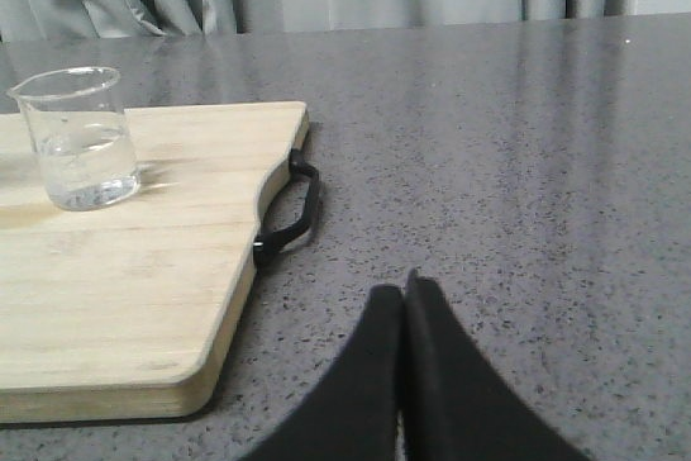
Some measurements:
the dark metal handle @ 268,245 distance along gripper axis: 15.5 cm
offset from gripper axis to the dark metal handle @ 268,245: 6.3 cm to the left, 6.6 cm down
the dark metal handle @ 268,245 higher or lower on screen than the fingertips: higher
